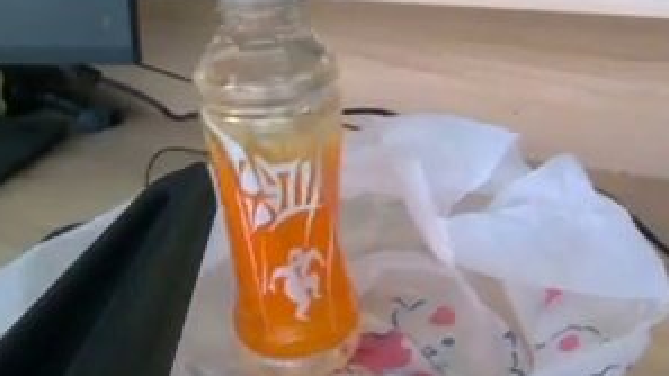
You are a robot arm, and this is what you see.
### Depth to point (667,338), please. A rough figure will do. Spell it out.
Forty-one centimetres

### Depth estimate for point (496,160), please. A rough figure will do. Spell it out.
Thirty-nine centimetres

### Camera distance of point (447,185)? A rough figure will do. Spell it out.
Thirty-eight centimetres

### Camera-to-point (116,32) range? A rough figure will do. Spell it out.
Sixty-six centimetres

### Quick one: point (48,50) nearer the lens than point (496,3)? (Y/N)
N

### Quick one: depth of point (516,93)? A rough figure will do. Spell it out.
Sixty-four centimetres

